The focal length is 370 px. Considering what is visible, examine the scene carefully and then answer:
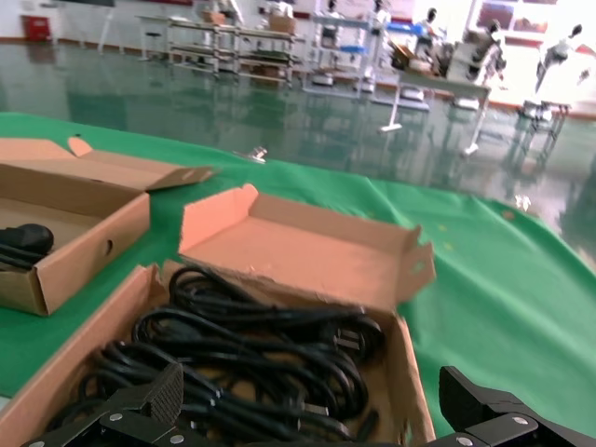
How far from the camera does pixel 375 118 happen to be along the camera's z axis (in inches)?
149.09

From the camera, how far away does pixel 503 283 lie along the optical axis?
1.508ft

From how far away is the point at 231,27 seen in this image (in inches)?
176.58

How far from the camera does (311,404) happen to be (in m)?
0.267

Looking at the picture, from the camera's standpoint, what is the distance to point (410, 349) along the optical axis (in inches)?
11.32

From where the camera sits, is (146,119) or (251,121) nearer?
(146,119)

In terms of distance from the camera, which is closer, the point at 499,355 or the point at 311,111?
the point at 499,355

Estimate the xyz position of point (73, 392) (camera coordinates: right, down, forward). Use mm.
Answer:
(-164, 121, 261)

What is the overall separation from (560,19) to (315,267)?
15.826ft

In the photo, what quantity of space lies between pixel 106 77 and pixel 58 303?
186.49 inches

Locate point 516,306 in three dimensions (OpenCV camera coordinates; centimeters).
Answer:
(25.2, 9.5, 42.1)

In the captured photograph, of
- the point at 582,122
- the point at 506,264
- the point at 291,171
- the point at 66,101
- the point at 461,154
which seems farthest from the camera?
the point at 582,122

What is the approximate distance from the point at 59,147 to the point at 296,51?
4.443m

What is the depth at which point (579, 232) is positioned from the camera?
6.942ft

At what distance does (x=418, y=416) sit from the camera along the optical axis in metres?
0.241

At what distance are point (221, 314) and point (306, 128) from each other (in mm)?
3207

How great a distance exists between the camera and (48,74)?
13.418 feet

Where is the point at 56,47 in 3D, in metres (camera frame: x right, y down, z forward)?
(-3.412, -2.498, 5.056)

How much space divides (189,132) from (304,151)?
38.24 inches

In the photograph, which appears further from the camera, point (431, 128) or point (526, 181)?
point (431, 128)

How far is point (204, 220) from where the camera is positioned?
431 mm

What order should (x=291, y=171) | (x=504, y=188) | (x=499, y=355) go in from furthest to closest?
1. (x=504, y=188)
2. (x=291, y=171)
3. (x=499, y=355)

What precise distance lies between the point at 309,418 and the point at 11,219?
0.449 m
